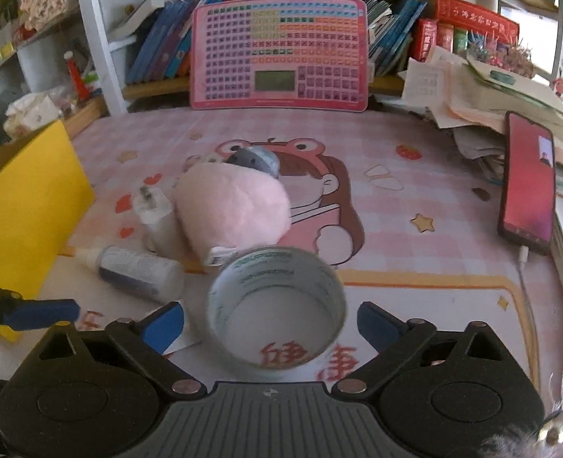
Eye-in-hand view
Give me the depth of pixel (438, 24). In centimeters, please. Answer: around 39.3 cm
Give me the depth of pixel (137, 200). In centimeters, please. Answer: around 21.5 cm
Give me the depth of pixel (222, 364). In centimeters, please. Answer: around 16.9 cm
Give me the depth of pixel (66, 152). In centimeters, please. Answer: around 23.9 cm
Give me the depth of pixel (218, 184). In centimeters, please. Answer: around 18.7 cm
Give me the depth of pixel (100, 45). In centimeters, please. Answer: around 40.3 cm
